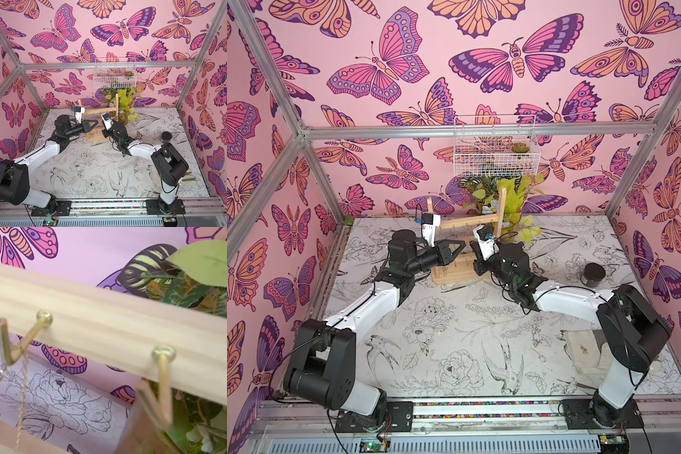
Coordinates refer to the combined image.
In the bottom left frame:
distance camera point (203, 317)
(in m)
0.099
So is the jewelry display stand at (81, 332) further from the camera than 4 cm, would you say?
yes
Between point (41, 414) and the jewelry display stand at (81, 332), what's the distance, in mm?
321
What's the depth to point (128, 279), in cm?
34.7
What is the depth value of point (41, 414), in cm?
38.3
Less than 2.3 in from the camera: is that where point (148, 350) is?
no
